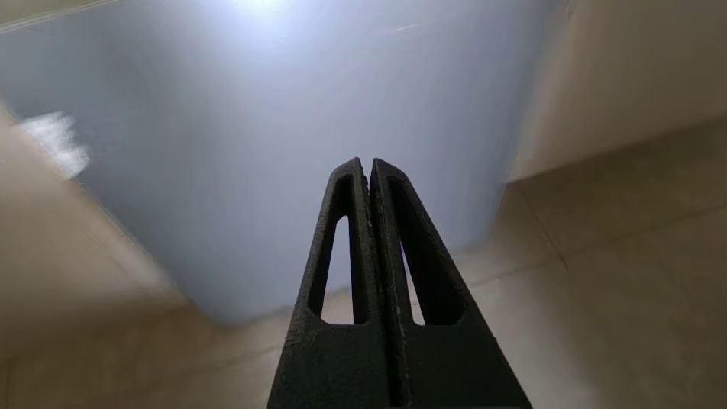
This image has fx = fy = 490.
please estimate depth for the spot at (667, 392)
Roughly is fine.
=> roughly 0.92 m
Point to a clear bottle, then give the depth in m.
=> not in frame
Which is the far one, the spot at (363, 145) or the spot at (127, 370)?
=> the spot at (127, 370)
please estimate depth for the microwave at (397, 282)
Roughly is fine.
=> can't see any microwave
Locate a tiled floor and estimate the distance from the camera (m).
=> (637, 281), 1.03 m
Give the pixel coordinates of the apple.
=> can't see any apple
